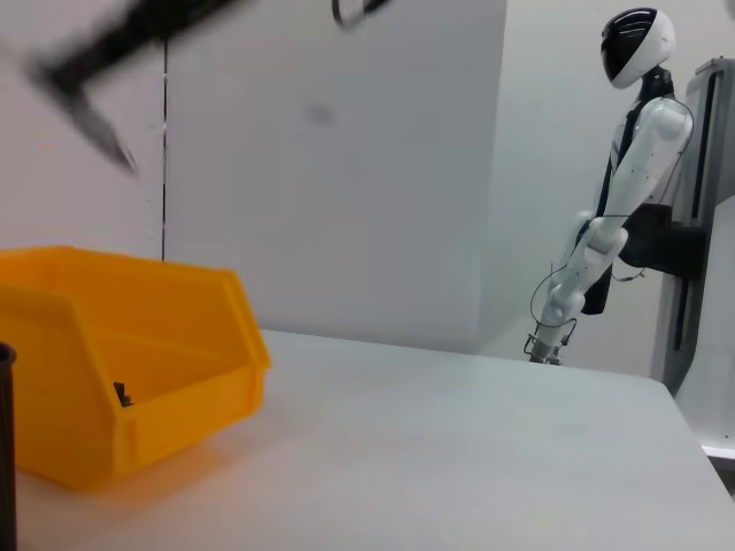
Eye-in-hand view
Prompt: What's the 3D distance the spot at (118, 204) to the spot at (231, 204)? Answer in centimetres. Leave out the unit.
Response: 13.1

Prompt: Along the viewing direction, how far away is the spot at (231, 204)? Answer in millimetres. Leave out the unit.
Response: 851

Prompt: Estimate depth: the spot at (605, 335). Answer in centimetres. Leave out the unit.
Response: 239.9

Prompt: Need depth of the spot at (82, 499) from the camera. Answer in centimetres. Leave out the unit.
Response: 40.8

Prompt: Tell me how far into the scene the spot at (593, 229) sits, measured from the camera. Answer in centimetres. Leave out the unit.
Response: 179.1

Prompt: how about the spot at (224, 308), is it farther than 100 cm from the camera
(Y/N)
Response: N

